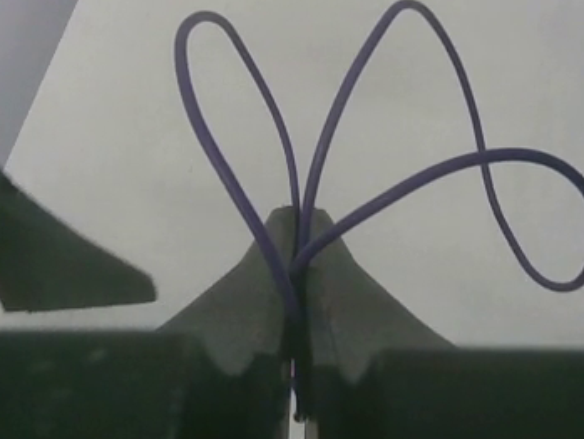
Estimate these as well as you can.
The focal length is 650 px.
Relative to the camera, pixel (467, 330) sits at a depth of 445 mm.
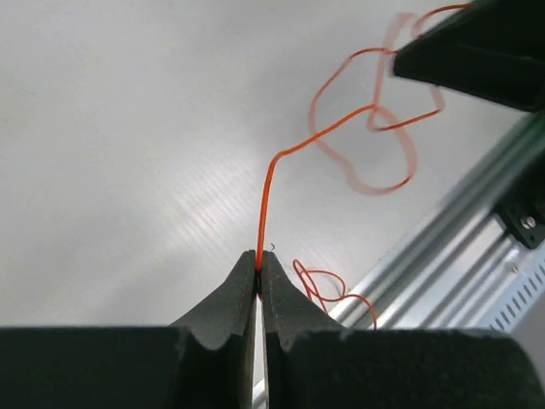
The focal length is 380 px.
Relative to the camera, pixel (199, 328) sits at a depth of 73 mm.
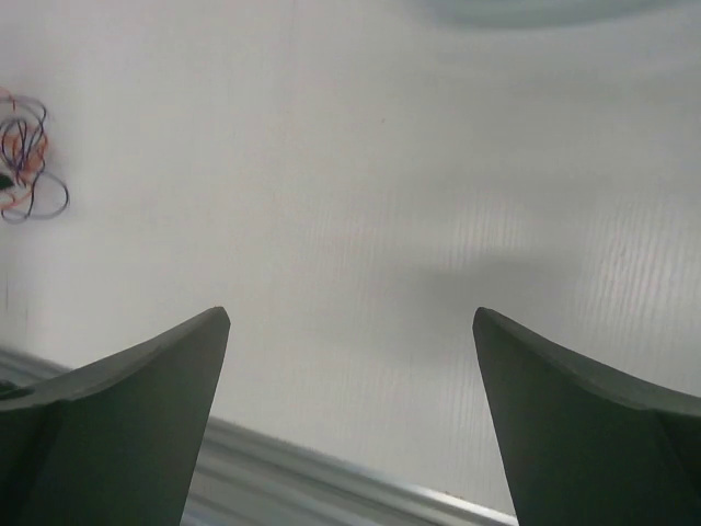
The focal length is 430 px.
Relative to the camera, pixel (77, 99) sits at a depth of 455 mm.
